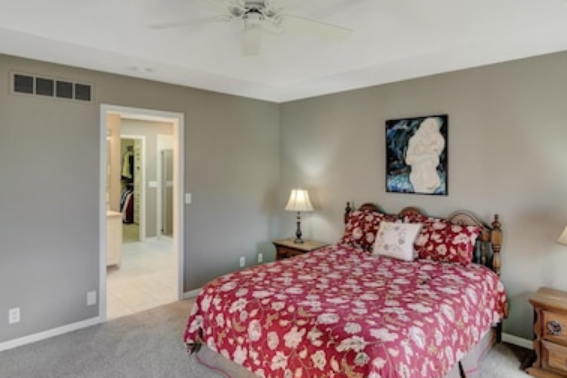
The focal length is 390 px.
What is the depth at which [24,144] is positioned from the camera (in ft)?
10.8

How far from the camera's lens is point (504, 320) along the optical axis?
3443 mm

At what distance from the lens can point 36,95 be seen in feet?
10.9

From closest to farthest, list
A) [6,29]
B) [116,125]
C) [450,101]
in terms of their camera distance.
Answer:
1. [6,29]
2. [450,101]
3. [116,125]

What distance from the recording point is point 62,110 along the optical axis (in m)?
3.50

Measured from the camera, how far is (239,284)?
2845 millimetres

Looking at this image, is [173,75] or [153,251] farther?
[153,251]

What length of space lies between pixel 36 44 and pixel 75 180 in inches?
49.3

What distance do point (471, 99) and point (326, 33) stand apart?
6.69 feet

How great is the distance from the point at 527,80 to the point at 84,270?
14.2 feet

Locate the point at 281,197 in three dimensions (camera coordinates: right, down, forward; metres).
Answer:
(-0.03, 0.10, 5.44)

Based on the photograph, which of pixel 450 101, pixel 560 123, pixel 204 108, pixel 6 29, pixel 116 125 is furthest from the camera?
pixel 116 125

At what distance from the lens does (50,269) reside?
139 inches

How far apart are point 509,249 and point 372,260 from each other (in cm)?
117

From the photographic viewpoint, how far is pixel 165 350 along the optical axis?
3.29m

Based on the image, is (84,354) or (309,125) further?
(309,125)

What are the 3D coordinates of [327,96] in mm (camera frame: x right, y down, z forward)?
(555, -1169, 4785)

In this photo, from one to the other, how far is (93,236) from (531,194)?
397 centimetres

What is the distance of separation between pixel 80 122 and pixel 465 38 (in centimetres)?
340

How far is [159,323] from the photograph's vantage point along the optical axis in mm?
3840

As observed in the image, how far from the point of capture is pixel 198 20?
2145 mm

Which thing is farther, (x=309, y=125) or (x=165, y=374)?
(x=309, y=125)

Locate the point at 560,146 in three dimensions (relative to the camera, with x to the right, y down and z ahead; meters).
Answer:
(2.24, -0.36, 3.12)
